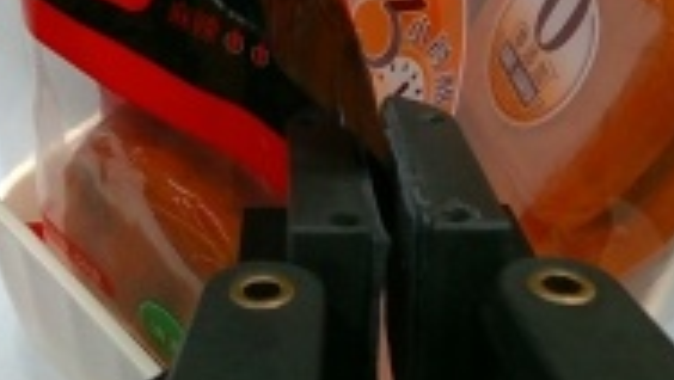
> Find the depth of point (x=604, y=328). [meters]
about 0.067 m
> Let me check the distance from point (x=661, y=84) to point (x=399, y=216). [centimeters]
about 7.7 cm
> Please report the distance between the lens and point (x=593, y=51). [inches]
about 6.0 in
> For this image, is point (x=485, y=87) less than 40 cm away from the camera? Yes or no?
yes
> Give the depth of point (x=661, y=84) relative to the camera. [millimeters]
about 140 mm
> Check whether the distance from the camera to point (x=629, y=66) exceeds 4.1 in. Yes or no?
yes
